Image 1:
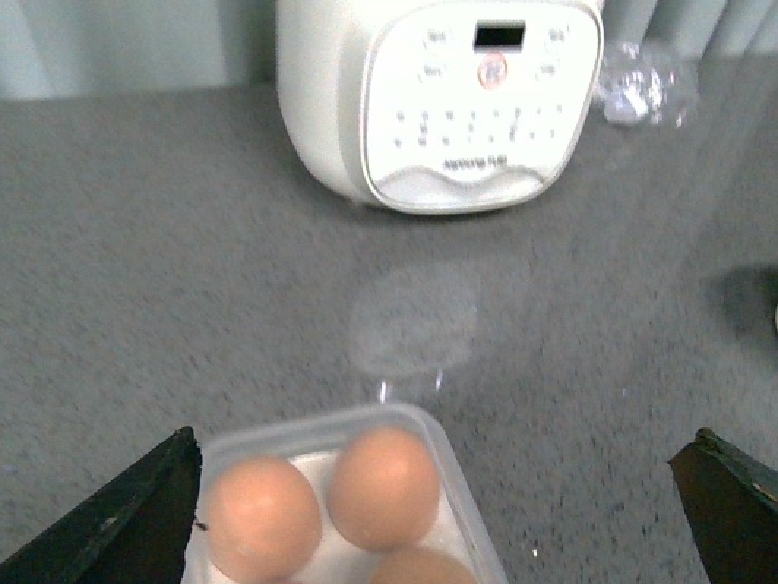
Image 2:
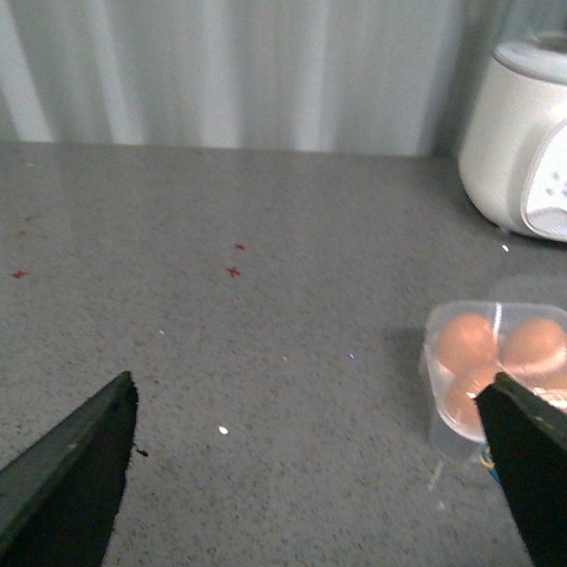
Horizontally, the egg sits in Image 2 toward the right.
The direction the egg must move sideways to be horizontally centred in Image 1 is right.
